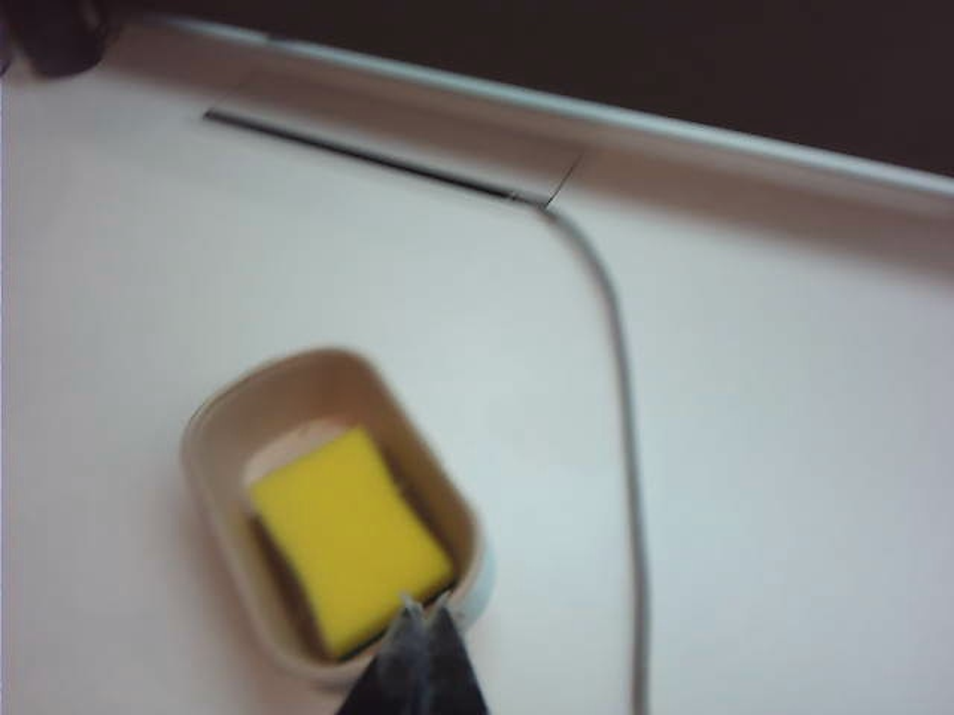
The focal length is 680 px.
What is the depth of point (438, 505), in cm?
35.9
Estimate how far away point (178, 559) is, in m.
0.380
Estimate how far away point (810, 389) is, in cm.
43.2
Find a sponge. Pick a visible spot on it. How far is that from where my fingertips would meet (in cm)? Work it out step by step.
Where the fingertips would meet: at (422, 619), depth ≈ 9.6 cm
Sponge: at (355, 547), depth ≈ 34.0 cm
Forward = object depth - fingertip depth = 34.0 - 9.6 = 24.4 cm
Right of the fingertips ≈ -5.6 cm
Down from the fingertips ≈ 5.9 cm
Straight-line distance = √(forward² + right² + down²) = √(24.4² + (-5.6)² + 5.9²) = 25.7 cm
